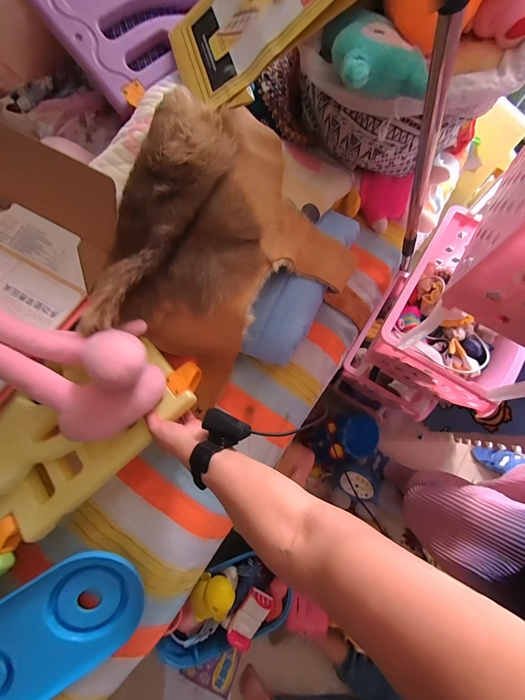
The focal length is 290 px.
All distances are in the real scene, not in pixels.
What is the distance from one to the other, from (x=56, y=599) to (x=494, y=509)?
32.43 inches

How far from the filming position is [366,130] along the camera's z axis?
1.728 ft

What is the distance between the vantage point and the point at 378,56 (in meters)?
0.397

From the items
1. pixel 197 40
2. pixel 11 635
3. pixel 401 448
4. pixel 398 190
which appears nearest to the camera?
pixel 11 635

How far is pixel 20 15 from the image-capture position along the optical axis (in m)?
0.661

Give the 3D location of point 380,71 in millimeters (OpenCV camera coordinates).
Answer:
(168, -397, 408)

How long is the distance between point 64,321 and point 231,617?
2.813ft

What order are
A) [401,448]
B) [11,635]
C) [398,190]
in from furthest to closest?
1. [401,448]
2. [398,190]
3. [11,635]

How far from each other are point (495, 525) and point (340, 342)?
1.512 ft

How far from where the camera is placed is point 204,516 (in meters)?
0.582

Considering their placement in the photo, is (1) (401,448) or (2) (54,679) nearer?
(2) (54,679)

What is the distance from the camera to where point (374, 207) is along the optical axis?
720 mm

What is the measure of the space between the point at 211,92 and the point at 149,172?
0.191 meters

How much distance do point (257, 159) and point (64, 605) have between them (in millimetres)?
854

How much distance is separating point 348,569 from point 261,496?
0.450 feet

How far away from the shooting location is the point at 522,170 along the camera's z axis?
325 mm

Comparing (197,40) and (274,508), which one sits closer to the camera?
(274,508)

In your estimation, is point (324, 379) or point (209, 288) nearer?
point (209, 288)

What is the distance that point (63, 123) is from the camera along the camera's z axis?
28.63 inches

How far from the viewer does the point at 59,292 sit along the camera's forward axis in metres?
0.543

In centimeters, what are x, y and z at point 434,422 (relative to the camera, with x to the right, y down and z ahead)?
(63.1, 26.8, 105.1)

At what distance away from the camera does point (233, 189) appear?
503 millimetres

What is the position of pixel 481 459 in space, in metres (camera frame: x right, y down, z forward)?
(0.843, 0.421, 1.104)
